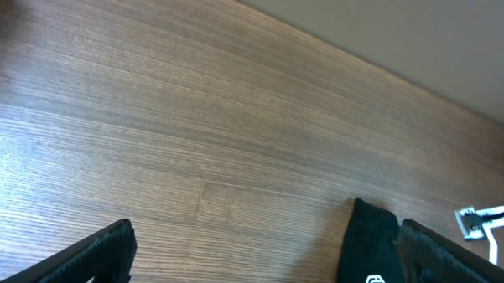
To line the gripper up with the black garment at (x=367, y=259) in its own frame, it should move 13.5 cm to the right and 24.0 cm down.
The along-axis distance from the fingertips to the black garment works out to 18.7 cm.
